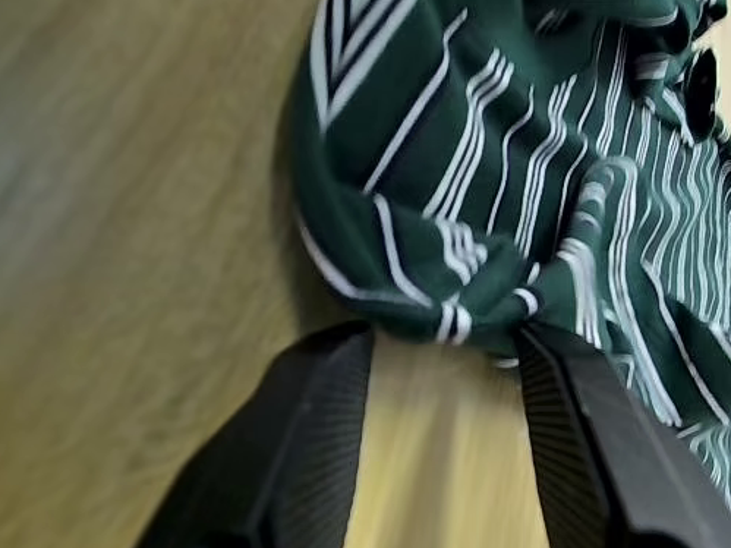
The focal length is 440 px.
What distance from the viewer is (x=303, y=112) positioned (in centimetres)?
9.7

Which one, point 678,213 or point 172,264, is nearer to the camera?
point 172,264

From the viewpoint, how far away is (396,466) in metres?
0.111

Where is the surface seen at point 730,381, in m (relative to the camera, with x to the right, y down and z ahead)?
(0.128, 0.038, 0.145)

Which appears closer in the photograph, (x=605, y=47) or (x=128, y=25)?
(x=128, y=25)

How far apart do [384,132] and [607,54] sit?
12.9 centimetres

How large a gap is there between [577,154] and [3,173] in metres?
0.152

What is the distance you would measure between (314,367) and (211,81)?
0.195ft

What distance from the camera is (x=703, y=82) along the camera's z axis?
0.773 ft

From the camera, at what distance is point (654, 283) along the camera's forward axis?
0.576 ft

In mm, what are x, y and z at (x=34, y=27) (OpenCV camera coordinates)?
(-52, -39, 76)

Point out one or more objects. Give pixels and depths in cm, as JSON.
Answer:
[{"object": "T-shirt", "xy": [511, 144], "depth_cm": 13.0}]

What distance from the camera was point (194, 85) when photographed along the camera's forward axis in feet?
0.295

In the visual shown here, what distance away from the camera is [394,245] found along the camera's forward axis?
0.093 meters

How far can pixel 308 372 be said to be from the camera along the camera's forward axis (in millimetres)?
72

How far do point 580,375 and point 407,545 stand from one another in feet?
0.242

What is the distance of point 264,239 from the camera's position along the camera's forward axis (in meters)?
0.094
